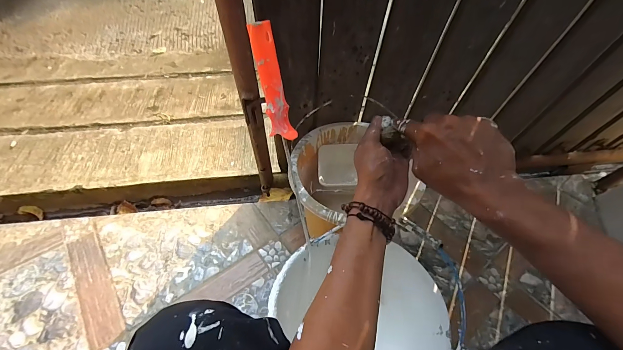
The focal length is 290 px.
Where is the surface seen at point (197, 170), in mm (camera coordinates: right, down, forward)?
(-375, -14, 956)

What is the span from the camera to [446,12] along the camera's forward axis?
513 millimetres

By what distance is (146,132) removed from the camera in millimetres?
1062

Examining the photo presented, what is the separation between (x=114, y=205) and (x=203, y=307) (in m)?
0.84

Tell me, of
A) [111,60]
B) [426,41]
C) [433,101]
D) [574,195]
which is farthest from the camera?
[111,60]

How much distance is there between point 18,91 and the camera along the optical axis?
3.851 feet

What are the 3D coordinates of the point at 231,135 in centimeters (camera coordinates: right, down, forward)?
(-29.4, -14.4, 105.7)

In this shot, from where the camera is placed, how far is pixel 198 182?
94.7 centimetres

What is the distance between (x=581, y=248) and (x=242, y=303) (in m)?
0.63

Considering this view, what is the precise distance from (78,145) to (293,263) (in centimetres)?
95.2

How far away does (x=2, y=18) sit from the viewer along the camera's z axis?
4.768 feet

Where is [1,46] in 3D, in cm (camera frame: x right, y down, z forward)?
(-148.2, -61.7, 138.2)

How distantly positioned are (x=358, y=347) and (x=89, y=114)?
1300mm

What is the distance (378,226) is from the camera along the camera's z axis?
35.4 cm

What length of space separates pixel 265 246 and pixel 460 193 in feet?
1.89

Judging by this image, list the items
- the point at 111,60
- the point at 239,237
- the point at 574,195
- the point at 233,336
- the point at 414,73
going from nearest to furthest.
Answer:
the point at 233,336, the point at 414,73, the point at 239,237, the point at 574,195, the point at 111,60

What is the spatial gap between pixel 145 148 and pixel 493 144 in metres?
1.05

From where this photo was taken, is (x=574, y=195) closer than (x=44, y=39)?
Yes

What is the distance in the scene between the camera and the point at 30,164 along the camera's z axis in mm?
970

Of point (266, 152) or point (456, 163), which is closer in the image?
point (456, 163)

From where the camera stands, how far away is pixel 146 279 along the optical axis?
71.6 centimetres

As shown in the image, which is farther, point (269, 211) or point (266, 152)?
point (269, 211)

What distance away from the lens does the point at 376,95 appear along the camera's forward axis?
0.65 meters
